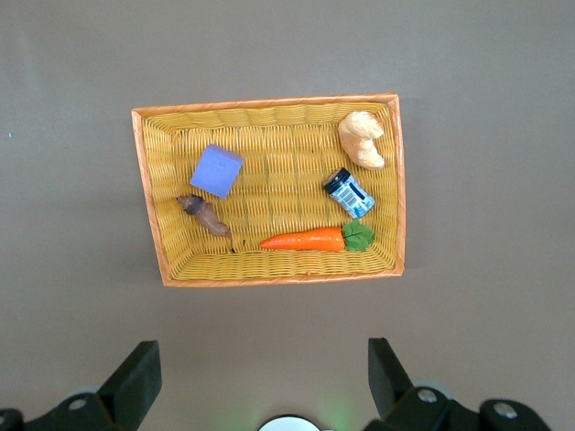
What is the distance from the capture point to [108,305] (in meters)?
0.65

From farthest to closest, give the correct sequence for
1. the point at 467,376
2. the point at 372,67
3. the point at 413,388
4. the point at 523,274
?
the point at 467,376 → the point at 523,274 → the point at 372,67 → the point at 413,388

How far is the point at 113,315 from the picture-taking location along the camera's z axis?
2.130ft

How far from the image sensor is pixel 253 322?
649 mm

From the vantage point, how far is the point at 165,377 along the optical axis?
67.4cm

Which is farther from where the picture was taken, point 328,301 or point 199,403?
point 199,403

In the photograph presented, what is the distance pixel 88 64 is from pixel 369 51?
447 millimetres

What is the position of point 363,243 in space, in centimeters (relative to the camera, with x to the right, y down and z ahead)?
(12.4, 4.7, 58.3)

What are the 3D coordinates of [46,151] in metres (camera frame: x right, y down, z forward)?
(-0.405, -0.108, 0.591)

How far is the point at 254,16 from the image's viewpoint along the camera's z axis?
1.785 ft

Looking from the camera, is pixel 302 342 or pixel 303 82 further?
pixel 302 342

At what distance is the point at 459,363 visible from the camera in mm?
663

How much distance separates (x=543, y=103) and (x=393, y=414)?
2.132ft

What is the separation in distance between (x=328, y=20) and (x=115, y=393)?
573 millimetres

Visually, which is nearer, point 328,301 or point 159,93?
point 159,93

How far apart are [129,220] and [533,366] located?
2.594 ft

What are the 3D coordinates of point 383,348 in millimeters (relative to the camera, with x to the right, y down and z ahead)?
(37, 51, 136)

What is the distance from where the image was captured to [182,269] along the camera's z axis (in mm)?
591

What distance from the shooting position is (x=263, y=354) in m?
0.66

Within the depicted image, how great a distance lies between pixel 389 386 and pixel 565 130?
0.65 meters

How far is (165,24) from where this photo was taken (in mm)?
548

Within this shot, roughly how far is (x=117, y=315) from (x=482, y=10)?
797 millimetres

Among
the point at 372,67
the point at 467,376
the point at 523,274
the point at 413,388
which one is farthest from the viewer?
the point at 467,376
